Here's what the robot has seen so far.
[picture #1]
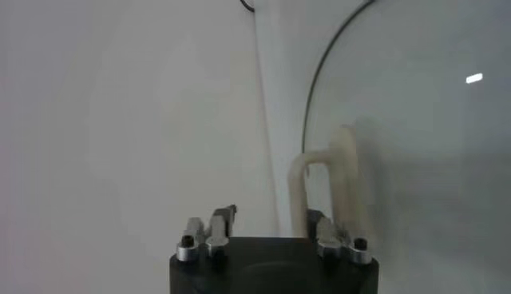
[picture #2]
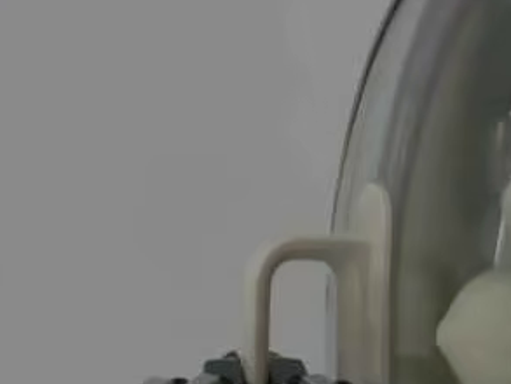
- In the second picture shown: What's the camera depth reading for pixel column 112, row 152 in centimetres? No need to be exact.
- Pixel column 112, row 152 lies at roughly 53 centimeters from the camera.
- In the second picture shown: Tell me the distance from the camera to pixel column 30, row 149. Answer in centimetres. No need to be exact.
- Pixel column 30, row 149 is at a depth of 52 centimeters.
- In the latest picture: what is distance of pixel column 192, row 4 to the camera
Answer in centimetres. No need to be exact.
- Seen from the camera, pixel column 192, row 4 lies at a depth of 54 centimeters.
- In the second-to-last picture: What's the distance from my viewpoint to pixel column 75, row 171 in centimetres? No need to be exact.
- The photo places pixel column 75, row 171 at a depth of 47 centimeters.
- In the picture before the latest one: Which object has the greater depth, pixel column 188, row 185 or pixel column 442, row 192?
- Comparing pixel column 442, row 192 and pixel column 188, row 185, the more distant object is pixel column 188, row 185.
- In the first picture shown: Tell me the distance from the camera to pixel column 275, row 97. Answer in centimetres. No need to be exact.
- From the look of it, pixel column 275, row 97 is 44 centimeters from the camera.
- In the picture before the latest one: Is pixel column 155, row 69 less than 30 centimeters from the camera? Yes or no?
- no
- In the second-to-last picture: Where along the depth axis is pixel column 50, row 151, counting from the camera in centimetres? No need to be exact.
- From the lens, pixel column 50, row 151 is about 47 centimeters away.
